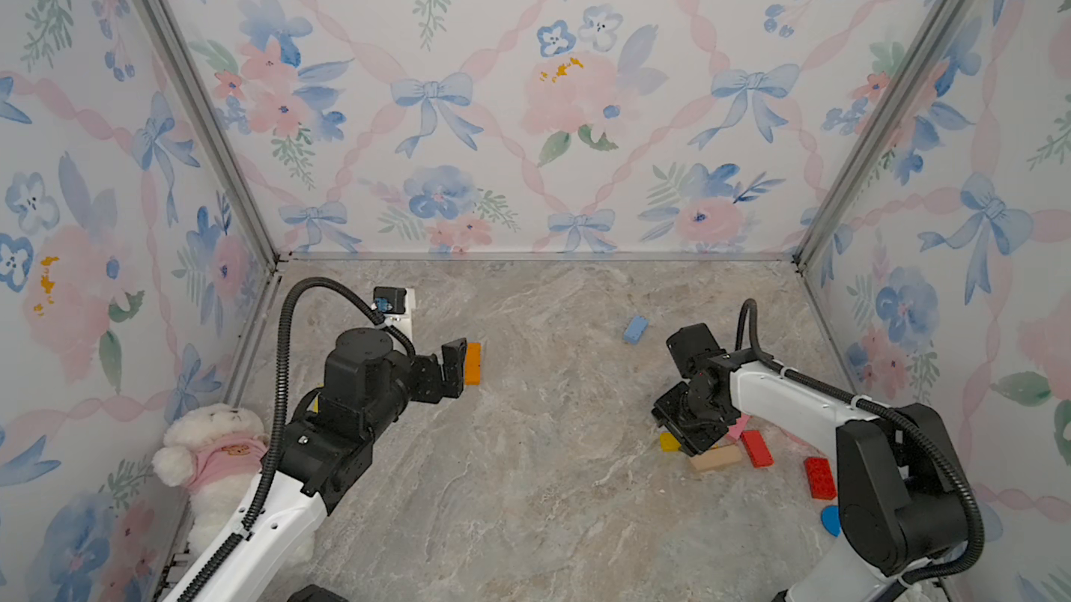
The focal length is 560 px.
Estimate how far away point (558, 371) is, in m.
1.04
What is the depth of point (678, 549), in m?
0.85
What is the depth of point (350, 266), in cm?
121.2
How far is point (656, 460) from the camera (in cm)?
93.3
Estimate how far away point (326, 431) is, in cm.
57.3
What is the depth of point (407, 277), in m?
1.19
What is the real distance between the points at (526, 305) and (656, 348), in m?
0.27
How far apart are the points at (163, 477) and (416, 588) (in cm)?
38.7
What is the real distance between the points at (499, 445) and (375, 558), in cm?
26.0
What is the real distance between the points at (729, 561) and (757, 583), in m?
0.05
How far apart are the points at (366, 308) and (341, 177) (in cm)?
58.9
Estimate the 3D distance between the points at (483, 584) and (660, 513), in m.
0.29
